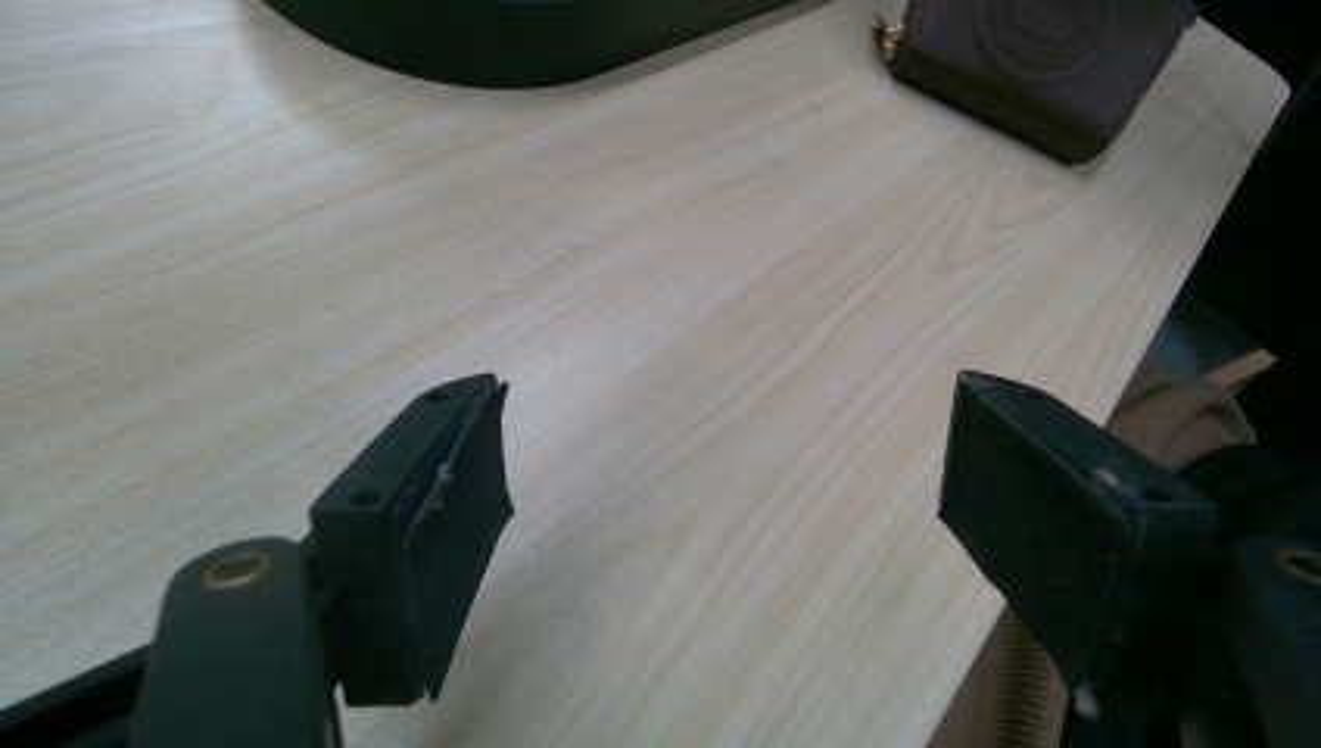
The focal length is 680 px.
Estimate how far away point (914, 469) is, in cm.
18.7
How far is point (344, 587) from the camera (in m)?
0.067
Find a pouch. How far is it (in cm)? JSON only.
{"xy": [1039, 63], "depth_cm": 27.8}
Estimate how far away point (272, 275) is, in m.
0.159
